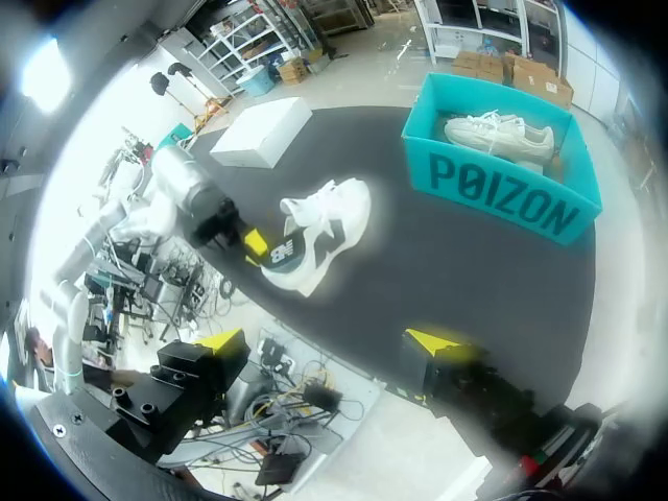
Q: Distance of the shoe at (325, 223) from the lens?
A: About 16.6 inches
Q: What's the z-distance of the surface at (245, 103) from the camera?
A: About 129.2 inches
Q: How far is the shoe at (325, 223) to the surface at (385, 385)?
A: About 37.9 inches
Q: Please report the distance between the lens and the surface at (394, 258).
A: About 16.7 inches
